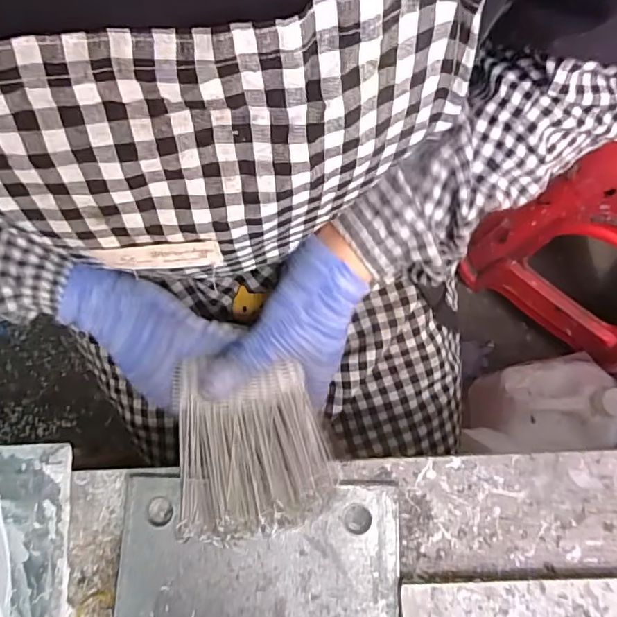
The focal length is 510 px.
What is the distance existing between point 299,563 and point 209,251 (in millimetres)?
225

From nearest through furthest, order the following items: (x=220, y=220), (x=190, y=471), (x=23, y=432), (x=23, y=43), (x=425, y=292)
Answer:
1. (x=23, y=43)
2. (x=220, y=220)
3. (x=190, y=471)
4. (x=425, y=292)
5. (x=23, y=432)

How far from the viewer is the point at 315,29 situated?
174 millimetres

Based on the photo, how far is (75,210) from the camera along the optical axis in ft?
0.728

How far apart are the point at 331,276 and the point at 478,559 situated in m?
0.221

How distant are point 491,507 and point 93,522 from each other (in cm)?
28.6

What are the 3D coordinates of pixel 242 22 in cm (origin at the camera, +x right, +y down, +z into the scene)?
(-2.2, -9.5, 16.8)

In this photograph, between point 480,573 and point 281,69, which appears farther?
point 480,573

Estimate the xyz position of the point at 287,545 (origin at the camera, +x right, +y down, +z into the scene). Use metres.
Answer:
(-0.015, 0.164, 0.351)

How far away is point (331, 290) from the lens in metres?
0.327

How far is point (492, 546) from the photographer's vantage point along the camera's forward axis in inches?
13.88

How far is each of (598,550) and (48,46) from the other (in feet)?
1.396

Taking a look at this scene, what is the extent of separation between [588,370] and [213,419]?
713 millimetres

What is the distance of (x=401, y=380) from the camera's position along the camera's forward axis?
484 millimetres

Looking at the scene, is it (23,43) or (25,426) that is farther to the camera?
(25,426)

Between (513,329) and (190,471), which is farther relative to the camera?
(513,329)

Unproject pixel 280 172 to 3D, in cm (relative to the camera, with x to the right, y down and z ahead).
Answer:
(-1.2, -5.8, 21.7)

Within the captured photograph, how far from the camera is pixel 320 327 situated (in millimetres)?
334

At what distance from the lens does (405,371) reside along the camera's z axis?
48.2cm

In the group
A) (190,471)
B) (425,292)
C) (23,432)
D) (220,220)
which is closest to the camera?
(220,220)

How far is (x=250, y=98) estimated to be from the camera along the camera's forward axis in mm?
194

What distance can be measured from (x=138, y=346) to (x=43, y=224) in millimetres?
128

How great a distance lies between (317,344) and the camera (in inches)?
13.41
